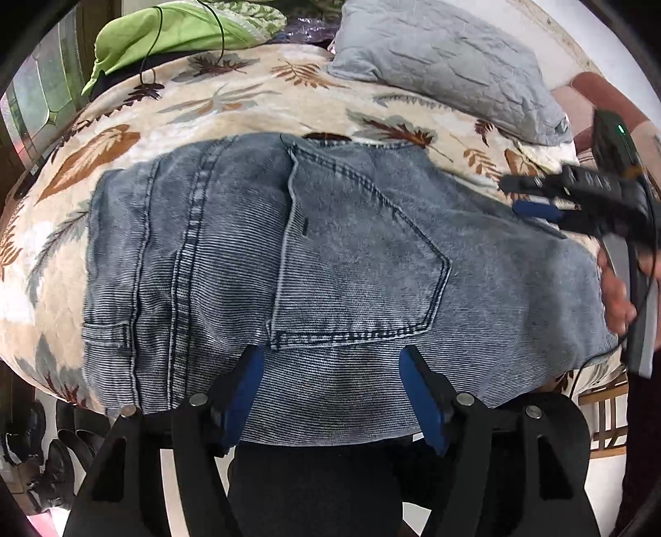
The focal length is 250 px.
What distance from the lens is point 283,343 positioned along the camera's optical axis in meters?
0.117

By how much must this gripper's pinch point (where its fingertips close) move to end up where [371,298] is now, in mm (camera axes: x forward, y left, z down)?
(7, -23, -27)

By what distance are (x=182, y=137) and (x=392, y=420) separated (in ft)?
1.014

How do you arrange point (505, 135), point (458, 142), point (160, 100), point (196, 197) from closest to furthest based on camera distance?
point (196, 197), point (160, 100), point (458, 142), point (505, 135)

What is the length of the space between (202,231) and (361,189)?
0.338ft

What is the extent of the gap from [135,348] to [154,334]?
0.55 inches

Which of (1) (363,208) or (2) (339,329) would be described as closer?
(2) (339,329)

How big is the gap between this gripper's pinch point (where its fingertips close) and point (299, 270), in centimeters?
4.4

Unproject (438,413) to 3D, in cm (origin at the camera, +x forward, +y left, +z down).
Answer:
(6.9, -3.5, 4.2)

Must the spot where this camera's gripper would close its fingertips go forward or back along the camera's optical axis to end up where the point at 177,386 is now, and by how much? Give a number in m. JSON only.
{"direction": "back", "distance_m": 0.034}

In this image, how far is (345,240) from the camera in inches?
5.60

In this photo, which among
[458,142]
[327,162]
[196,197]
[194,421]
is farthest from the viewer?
[458,142]

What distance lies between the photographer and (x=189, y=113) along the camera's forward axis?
23.7 cm

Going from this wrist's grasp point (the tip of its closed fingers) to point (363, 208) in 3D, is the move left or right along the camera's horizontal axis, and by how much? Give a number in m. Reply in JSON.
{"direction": "right", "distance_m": 0.022}

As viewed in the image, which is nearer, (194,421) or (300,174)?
(194,421)

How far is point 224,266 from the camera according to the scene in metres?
0.109

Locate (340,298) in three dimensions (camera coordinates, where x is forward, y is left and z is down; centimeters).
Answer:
(13.1, -0.6, 0.7)

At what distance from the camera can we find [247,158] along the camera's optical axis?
0.413 ft

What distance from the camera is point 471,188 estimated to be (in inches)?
10.73

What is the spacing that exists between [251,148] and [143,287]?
9.8 cm

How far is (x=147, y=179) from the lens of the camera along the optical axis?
0.116m

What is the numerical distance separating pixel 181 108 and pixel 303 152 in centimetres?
27.2

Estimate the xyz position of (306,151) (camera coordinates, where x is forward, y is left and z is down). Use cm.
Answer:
(14.1, 1.4, -8.2)

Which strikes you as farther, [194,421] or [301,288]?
[301,288]

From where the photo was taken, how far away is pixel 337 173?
0.150 metres

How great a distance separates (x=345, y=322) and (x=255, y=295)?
0.155 ft

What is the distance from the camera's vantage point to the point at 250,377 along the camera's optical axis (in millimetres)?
89
